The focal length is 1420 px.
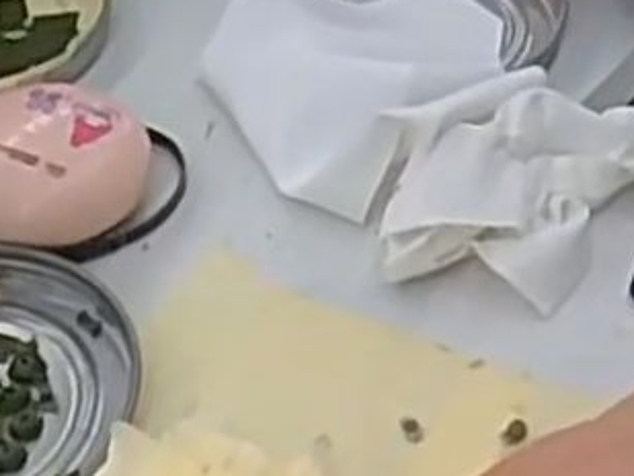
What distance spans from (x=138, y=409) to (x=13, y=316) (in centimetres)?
4.0

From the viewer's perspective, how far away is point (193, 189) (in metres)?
0.36

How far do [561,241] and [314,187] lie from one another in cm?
6.2

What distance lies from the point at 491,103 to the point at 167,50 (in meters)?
0.10

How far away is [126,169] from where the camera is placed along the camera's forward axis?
0.34 metres

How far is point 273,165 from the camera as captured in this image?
0.36 m

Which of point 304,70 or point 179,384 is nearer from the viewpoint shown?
point 179,384

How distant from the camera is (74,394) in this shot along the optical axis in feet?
1.03

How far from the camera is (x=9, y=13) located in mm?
415

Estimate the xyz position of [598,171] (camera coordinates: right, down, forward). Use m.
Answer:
(0.069, -0.016, 0.346)

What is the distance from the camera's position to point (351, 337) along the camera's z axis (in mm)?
325

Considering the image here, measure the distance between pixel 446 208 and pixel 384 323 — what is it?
0.03 metres

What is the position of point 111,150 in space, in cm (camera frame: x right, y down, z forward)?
(-4.9, -2.1, 34.1)

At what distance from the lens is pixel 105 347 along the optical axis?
32.5 cm

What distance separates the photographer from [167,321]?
0.33 metres

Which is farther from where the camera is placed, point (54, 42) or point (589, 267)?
point (54, 42)

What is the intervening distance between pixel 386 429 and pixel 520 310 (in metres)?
0.04

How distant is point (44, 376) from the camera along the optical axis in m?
0.32

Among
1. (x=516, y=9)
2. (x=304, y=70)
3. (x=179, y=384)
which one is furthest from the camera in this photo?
(x=516, y=9)

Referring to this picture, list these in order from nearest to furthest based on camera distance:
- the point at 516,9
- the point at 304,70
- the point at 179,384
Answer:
the point at 179,384
the point at 304,70
the point at 516,9

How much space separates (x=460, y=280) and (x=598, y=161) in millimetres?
49

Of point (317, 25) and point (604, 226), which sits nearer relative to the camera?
point (604, 226)

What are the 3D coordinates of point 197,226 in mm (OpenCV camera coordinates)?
(-29, -3, 350)
